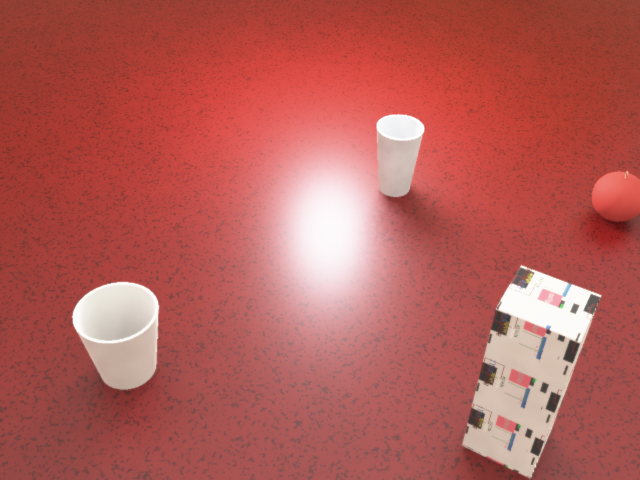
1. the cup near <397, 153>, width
About 2.2 inches.
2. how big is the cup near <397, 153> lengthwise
Probably 4.7 inches.
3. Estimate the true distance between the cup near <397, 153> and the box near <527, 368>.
~18.4 inches
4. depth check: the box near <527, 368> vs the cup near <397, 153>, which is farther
The cup.
